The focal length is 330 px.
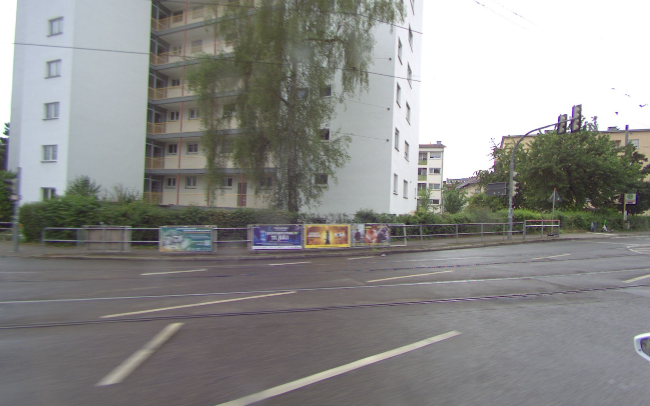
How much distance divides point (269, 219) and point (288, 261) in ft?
8.21

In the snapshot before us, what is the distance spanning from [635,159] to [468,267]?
4057 centimetres

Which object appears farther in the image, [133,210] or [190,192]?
[190,192]

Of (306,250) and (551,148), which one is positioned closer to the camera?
(306,250)

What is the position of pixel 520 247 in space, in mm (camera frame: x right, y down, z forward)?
(8091, 1681, 13980)

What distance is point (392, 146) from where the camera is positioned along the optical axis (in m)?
20.6

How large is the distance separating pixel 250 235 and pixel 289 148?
19.9ft

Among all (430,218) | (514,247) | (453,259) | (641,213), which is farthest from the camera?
(641,213)

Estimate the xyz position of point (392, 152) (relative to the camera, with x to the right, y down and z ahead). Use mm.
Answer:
(3981, -3116, 20522)

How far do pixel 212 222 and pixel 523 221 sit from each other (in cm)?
1712

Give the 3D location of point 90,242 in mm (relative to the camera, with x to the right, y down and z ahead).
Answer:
(-8935, 1347, 12553)

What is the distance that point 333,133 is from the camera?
2114 centimetres

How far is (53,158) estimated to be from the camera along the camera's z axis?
72.4 feet

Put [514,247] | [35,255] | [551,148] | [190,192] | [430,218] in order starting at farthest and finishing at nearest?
[551,148]
[190,192]
[430,218]
[514,247]
[35,255]

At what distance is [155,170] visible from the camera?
92.2ft

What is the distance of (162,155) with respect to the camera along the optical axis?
28.7 meters

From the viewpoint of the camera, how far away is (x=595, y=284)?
6574 mm

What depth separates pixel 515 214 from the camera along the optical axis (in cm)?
2248

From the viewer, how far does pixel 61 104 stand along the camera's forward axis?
71.8ft

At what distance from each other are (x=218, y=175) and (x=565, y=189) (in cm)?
3479

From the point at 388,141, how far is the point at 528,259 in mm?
11285

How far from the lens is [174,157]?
93.2 feet

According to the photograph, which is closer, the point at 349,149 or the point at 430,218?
the point at 430,218
